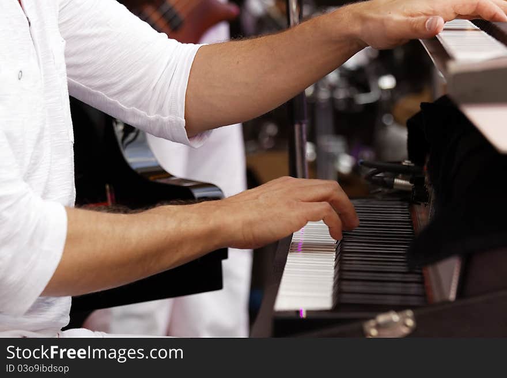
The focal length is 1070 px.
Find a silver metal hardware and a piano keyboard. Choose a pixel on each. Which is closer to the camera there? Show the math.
Silver metal hardware: pixel (390, 324), depth: about 113.1 cm
Piano keyboard: pixel (353, 263), depth: about 134.3 cm
Depths: 113.1 < 134.3
Answer: silver metal hardware
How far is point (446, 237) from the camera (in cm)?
111.4
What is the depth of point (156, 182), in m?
1.724
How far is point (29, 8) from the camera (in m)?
1.490
